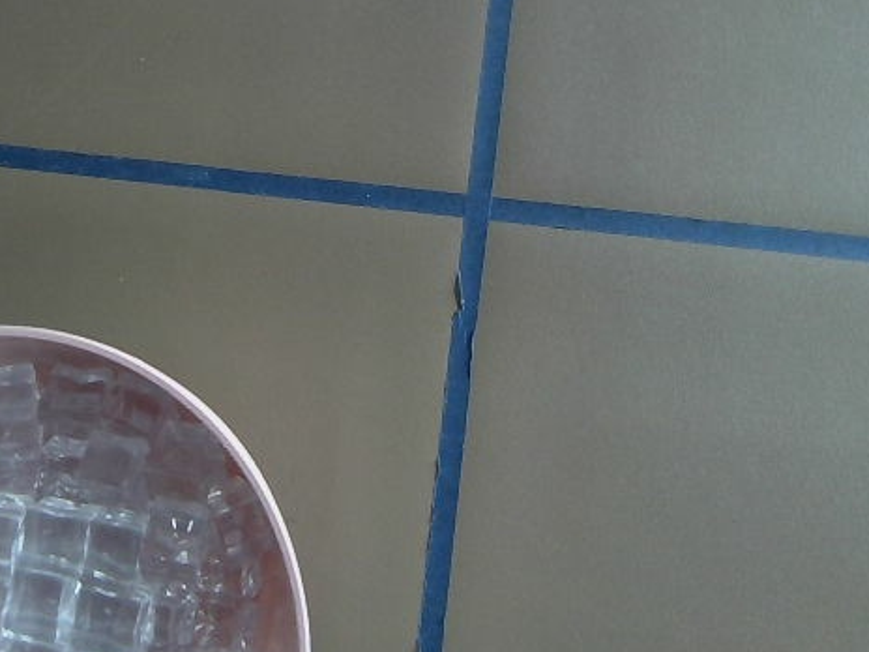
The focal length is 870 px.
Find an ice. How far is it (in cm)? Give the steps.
Pixel: (111, 626)
Edge pixels: (73, 623), (150, 623)
Apparent span = 150 - 73 = 77 px
Physical span ≈ 2.8 cm
Distance = focal length * physical span / apparent span = 870 * 2.8 / 77 = 31.6 cm
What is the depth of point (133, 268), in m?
0.379
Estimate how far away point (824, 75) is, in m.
0.360
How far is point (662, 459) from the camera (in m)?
0.354
